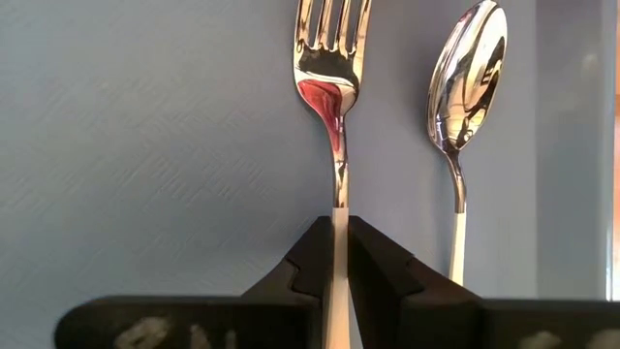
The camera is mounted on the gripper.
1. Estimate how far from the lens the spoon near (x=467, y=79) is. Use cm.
From the viewpoint of this photo, the spoon near (x=467, y=79) is 10.0 centimetres away.
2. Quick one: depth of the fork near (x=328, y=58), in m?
The distance from the camera to the fork near (x=328, y=58) is 0.092 metres.
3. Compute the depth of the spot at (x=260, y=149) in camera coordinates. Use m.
The spot at (x=260, y=149) has a depth from the camera of 0.091 metres.
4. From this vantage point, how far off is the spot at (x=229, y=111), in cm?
Looking through the camera, the spot at (x=229, y=111) is about 8.7 centimetres away.
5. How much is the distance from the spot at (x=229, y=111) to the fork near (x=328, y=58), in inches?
The spot at (x=229, y=111) and the fork near (x=328, y=58) are 1.3 inches apart.
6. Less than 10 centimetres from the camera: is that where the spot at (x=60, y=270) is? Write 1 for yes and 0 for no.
1
